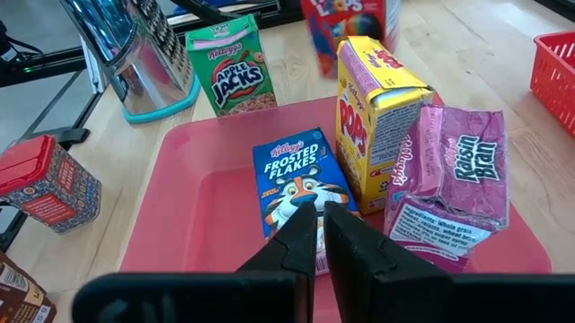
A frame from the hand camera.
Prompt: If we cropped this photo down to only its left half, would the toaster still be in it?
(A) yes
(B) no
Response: A

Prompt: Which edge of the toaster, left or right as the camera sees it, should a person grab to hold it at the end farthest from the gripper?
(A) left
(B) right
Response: A

